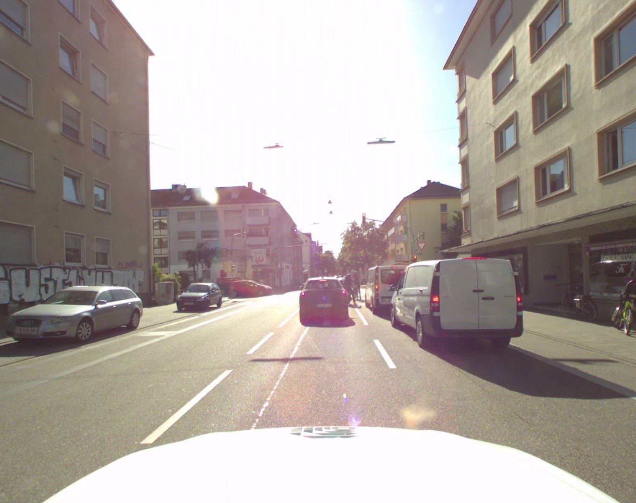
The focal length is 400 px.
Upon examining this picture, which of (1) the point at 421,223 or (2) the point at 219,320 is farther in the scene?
(1) the point at 421,223

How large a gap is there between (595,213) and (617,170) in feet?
5.91

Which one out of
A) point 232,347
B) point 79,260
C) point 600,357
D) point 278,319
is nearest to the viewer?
point 600,357

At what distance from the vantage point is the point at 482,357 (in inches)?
286

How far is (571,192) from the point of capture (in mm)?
13366

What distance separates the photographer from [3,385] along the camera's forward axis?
6.19m

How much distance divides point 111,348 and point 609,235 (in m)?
13.8

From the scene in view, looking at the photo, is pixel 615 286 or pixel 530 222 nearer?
pixel 615 286

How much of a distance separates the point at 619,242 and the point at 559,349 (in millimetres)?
4985

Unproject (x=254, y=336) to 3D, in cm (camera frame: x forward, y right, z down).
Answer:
(1051, -169, 225)

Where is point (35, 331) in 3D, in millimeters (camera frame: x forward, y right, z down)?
(9638, -6916, 1952)

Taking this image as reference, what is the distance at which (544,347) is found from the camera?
327 inches

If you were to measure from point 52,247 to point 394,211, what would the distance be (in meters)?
55.8

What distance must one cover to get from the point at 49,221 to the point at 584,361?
18.0 meters

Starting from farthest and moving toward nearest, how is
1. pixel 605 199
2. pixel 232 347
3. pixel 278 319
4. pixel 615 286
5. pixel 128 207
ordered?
pixel 128 207, pixel 278 319, pixel 605 199, pixel 615 286, pixel 232 347

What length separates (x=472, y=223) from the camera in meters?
22.9

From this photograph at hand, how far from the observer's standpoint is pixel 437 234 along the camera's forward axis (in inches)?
2202

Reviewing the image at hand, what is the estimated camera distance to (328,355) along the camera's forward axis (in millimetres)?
7636

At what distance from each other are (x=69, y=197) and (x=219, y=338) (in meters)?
11.9

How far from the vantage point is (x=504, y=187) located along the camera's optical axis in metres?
19.0

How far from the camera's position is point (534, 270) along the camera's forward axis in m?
15.9

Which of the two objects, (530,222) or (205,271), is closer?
(530,222)

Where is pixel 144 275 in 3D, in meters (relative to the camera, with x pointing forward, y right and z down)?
(23.44, -10.25, 1.41)
